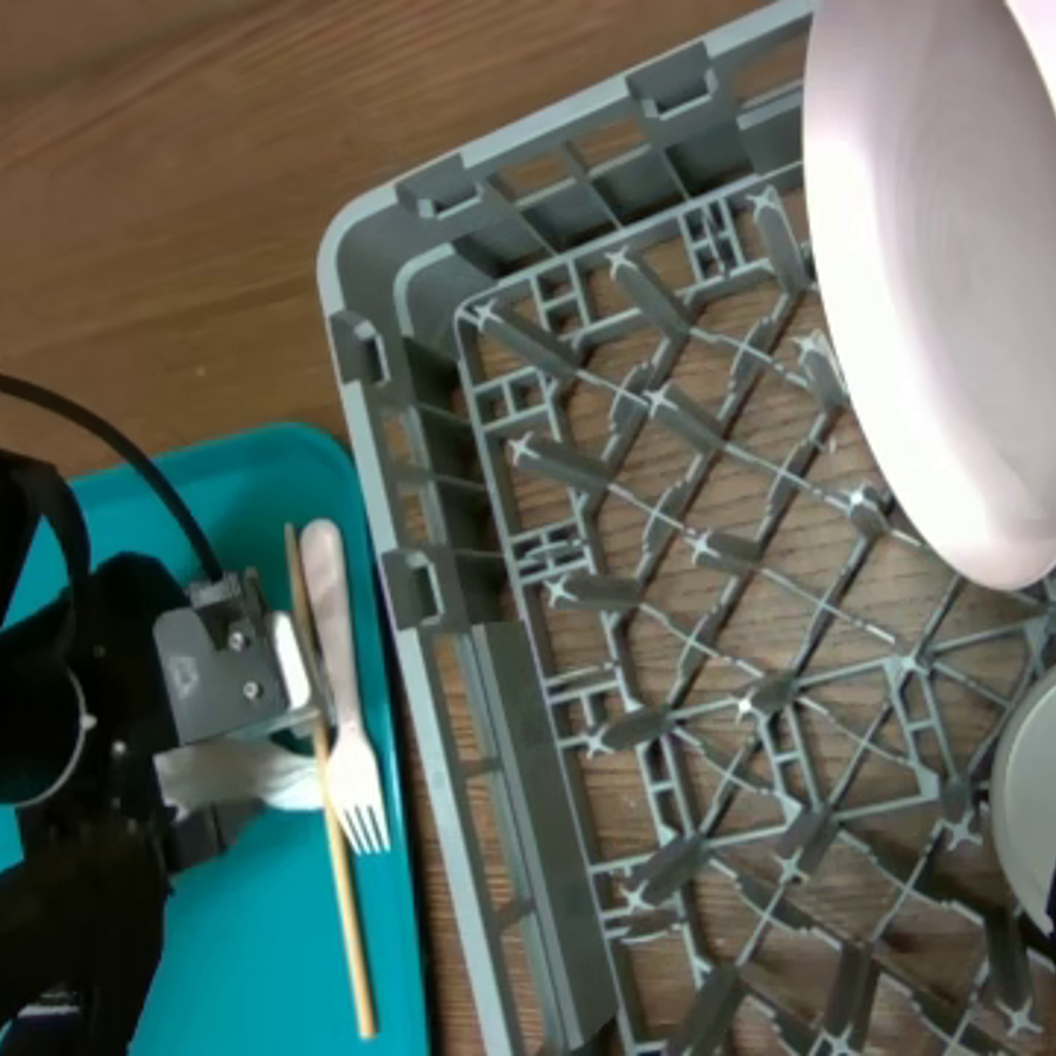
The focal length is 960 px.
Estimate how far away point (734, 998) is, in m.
0.367
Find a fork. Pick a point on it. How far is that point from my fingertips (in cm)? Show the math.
Where the fingertips would meet: pixel (602, 873), depth ~ 9.5 cm
Fork: pixel (356, 793), depth ~ 43.7 cm
Forward = object depth - fingertip depth = 43.7 - 9.5 = 34.2 cm
Right of the fingertips ~ -11.4 cm
Down from the fingertips ~ 8.9 cm
Distance = sqrt(forward**2 + right**2 + down**2) = sqrt(34.2**2 + (-11.4)**2 + 8.9**2) = 37.1 cm
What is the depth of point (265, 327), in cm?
49.6
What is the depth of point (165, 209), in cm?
52.9
